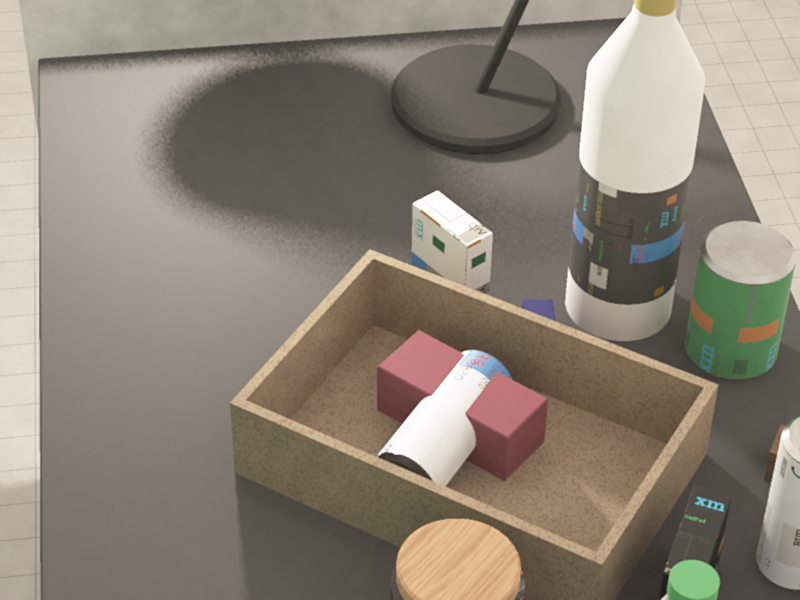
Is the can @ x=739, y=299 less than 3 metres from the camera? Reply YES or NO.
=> YES
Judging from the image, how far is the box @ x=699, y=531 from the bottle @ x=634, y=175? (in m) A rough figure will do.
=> approx. 0.3 metres
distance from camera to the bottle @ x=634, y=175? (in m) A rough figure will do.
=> approx. 1.4 metres
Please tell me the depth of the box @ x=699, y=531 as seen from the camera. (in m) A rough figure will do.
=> approx. 1.3 metres
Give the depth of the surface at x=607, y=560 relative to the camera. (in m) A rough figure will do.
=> approx. 1.3 metres
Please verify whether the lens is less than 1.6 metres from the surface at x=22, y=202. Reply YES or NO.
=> NO
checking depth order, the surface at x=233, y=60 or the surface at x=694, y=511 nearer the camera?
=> the surface at x=694, y=511
